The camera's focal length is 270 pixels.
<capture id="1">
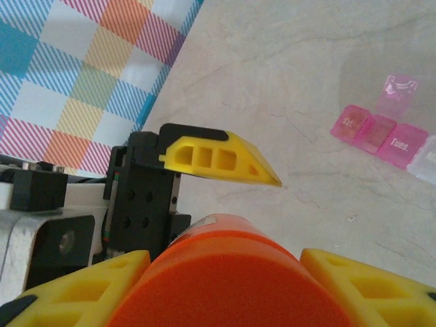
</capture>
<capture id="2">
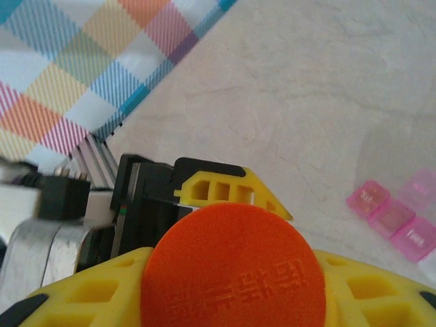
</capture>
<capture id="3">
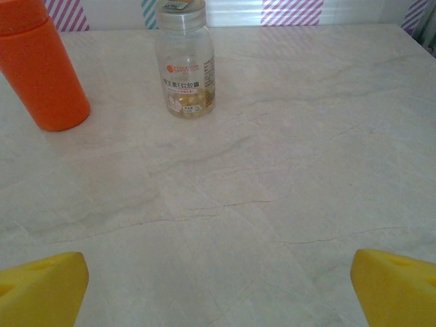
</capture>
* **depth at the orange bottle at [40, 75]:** 21.4 centimeters
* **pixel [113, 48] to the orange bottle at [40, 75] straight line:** 17.7 centimeters
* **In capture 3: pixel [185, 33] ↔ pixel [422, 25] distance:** 39.6 centimeters
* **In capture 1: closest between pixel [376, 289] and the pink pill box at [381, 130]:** pixel [376, 289]
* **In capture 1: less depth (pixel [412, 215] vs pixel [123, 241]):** pixel [123, 241]
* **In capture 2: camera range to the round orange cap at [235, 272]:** 7.1 centimeters
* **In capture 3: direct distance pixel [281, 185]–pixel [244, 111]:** 9.4 centimeters
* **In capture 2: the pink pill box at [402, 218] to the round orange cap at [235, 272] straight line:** 27.5 centimeters
